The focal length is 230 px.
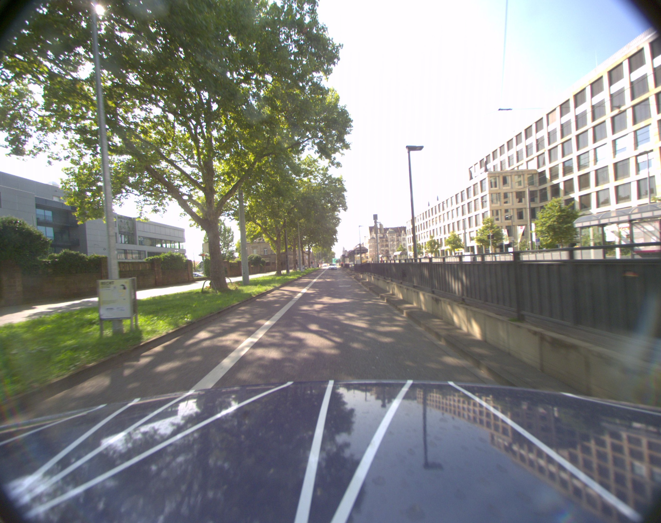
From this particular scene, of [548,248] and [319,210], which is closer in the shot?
[319,210]

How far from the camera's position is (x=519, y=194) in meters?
51.7

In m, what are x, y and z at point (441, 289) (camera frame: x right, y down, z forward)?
(2.55, 0.59, 5.38)

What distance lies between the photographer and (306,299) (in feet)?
35.8

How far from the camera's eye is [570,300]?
7.95ft

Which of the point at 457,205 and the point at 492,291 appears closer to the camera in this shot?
the point at 492,291

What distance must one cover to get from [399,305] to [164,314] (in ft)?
25.8

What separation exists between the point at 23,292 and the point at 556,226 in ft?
153

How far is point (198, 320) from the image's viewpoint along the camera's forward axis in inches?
257

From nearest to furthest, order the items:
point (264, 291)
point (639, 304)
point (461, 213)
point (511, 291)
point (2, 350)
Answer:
point (639, 304)
point (511, 291)
point (2, 350)
point (264, 291)
point (461, 213)

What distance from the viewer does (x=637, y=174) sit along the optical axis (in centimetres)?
3488

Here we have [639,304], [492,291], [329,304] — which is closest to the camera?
[639,304]

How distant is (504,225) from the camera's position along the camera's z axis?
51366 mm

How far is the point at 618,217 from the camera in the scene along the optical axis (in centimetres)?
1269

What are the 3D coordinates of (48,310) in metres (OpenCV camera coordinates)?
(-12.49, 2.05, 10.25)

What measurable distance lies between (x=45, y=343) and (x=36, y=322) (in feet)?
15.2

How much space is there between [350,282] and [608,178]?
166 ft

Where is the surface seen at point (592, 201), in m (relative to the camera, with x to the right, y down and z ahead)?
(45.96, -11.08, 40.99)

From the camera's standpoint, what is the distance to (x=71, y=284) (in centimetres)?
1387

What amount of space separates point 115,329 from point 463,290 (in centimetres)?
851

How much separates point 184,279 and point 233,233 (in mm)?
39549

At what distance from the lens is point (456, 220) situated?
66.0 m
